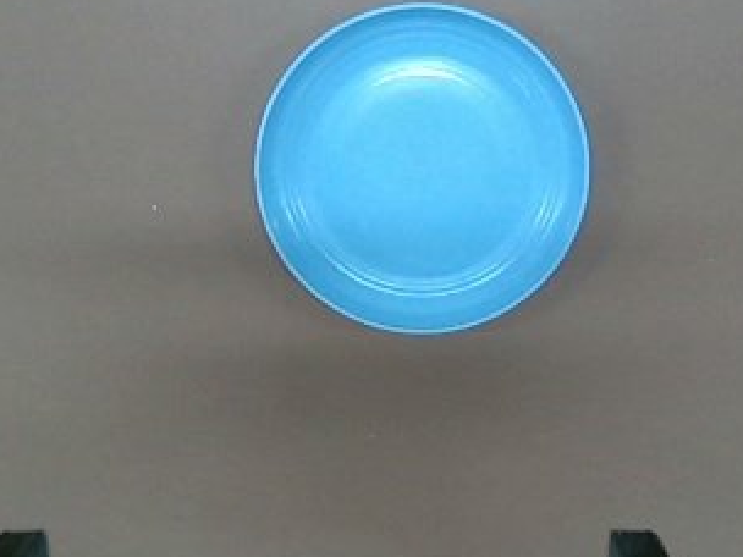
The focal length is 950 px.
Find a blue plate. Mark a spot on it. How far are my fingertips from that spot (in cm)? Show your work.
Where the fingertips would meet: at (331, 551), depth ≈ 16.4 cm
Blue plate: at (424, 152), depth ≈ 57.4 cm
Forward = object depth - fingertip depth = 57.4 - 16.4 = 41.0 cm
Right of the fingertips ≈ 3.0 cm
Down from the fingertips ≈ -8.7 cm
Straight-line distance = sqrt(forward^2 + right^2 + down^2) = sqrt(41.0^2 + 3.0^2 + (-8.7)^2) = 42.0 cm
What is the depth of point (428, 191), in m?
0.578
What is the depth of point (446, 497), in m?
0.617
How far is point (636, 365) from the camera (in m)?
0.601
